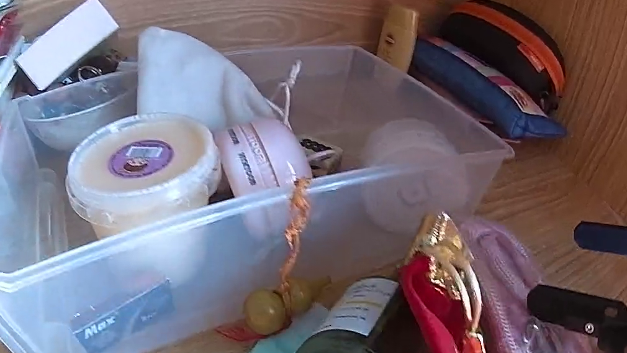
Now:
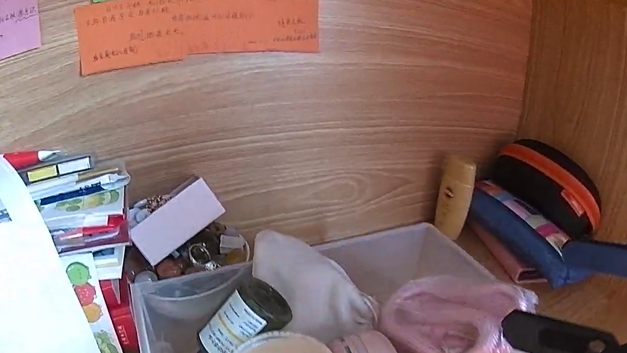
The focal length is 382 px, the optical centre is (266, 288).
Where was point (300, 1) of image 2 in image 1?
out of view
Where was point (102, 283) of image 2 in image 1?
out of view
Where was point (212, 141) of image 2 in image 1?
out of view
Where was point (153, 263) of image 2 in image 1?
[41, 89]
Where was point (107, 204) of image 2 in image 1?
out of view
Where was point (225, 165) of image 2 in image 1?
out of view
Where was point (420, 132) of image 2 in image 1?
out of view
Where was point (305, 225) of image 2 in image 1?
hidden
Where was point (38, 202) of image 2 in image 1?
out of view
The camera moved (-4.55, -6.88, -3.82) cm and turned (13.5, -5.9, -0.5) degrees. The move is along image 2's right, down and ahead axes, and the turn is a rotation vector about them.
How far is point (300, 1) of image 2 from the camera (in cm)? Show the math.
Same point in image 1: out of view, so can't triangulate
Depth by eye ≈ 26.5 cm
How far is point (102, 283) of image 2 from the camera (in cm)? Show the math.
Same point in image 1: out of view, so can't triangulate
Depth by eye ≈ 25.0 cm
